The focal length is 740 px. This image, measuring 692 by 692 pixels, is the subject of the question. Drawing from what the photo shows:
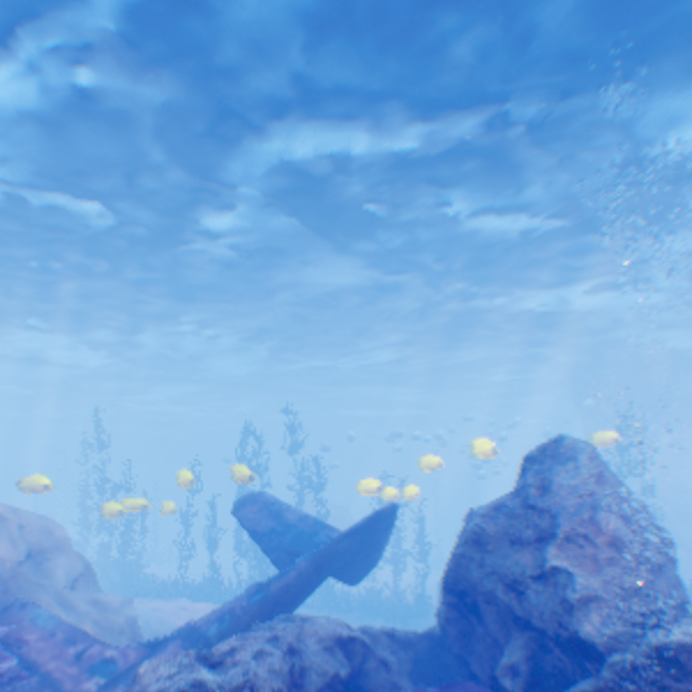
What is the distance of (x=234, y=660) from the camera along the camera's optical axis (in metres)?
8.25

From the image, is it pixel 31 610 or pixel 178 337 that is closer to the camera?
pixel 31 610

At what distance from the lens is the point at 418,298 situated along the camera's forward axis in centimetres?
3175

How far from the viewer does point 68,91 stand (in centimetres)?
1602

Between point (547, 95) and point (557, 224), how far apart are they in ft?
24.6

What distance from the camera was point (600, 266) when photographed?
28.1m

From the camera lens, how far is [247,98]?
54.6ft

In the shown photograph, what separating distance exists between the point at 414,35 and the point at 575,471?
9028mm

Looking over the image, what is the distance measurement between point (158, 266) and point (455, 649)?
20.2m

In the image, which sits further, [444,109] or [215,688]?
[444,109]

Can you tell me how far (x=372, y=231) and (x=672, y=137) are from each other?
8405 millimetres

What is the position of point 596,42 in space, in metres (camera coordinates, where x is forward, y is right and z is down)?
(15.49, 4.33, -5.24)

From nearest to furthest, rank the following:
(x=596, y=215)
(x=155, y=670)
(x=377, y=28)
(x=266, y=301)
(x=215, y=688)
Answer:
(x=215, y=688)
(x=155, y=670)
(x=377, y=28)
(x=596, y=215)
(x=266, y=301)

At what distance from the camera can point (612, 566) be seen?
28.5 ft

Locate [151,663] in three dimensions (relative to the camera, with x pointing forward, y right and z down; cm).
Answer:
(834, -241, 392)

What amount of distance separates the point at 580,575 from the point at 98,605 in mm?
8561

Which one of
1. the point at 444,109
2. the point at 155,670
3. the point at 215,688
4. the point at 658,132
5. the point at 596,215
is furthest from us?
the point at 596,215

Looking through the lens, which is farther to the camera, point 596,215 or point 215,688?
point 596,215

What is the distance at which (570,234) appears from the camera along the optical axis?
983 inches

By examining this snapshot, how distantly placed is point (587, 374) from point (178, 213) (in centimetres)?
2744

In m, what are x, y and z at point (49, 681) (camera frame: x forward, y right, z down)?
(9.34, -4.21, 4.75)

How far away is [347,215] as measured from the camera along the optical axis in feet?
75.5

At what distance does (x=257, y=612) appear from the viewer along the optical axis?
11.2 m
